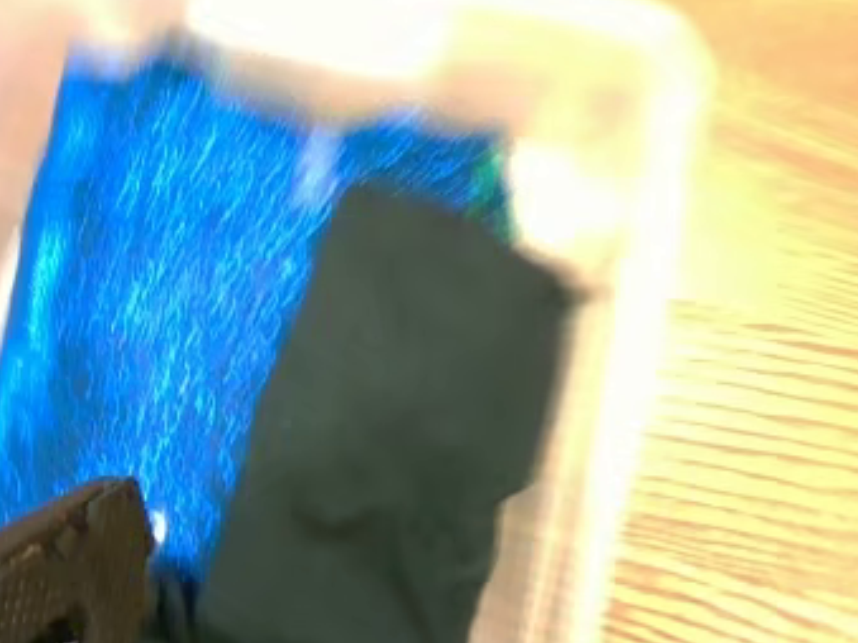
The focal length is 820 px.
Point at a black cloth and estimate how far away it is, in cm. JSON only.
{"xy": [413, 378], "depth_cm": 30.4}
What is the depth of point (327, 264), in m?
0.313
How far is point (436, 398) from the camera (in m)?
0.303
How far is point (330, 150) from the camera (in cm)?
33.1
